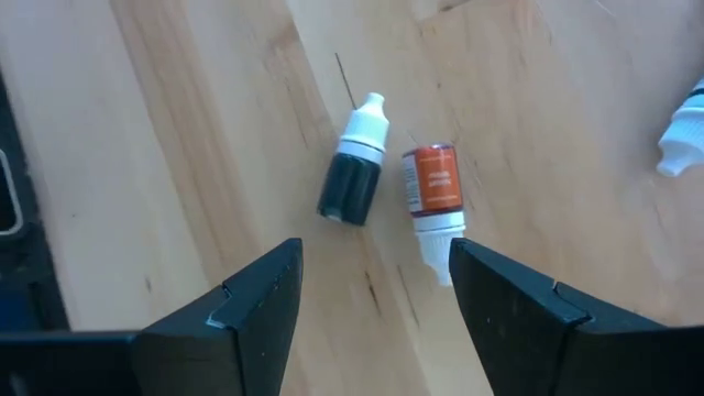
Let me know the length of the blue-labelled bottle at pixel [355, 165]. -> It's about 49 mm long.
